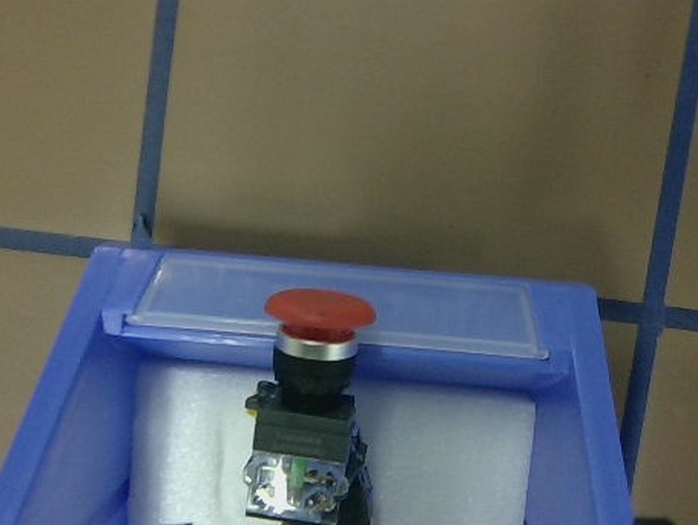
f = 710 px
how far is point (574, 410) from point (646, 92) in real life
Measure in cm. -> about 15.6 cm
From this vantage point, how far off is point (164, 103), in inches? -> about 13.0 in
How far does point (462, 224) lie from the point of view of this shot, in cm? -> about 32.9 cm
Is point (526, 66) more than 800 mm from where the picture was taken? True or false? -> false
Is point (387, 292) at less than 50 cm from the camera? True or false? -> true
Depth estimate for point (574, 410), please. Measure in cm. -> about 25.4 cm
